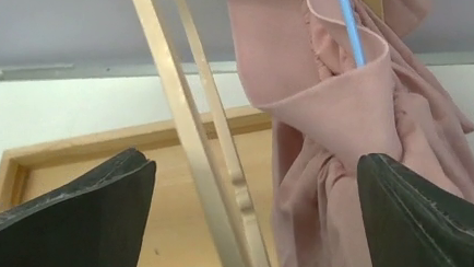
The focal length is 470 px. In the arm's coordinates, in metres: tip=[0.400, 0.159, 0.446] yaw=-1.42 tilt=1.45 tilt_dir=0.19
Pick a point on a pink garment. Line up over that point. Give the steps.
Pink garment: pixel (347, 111)
Going straight down, the gripper lands at: (316, 254)
Offset right in the image: about 0.030 m
Offset up in the image: about 0.025 m
Image right, in the arm's axes = (cos(yaw), sin(yaw)) = (cos(-1.42), sin(-1.42)) = (0.150, -0.989)
Image up, in the arm's axes = (-sin(yaw), cos(yaw)) = (0.989, 0.150)
Move = offset right * image right + offset up * image up = 0.030 * (0.150, -0.989) + 0.025 * (0.989, 0.150) = (0.029, -0.026) m
Target = tip + move = (0.400, 0.159) + (0.029, -0.026) = (0.429, 0.133) m
Length of the move = sqrt(0.029^2 + (-0.026)^2) = 0.039 m
Lined up already (within 0.02 m)? 0.039 >= 0.02, so no
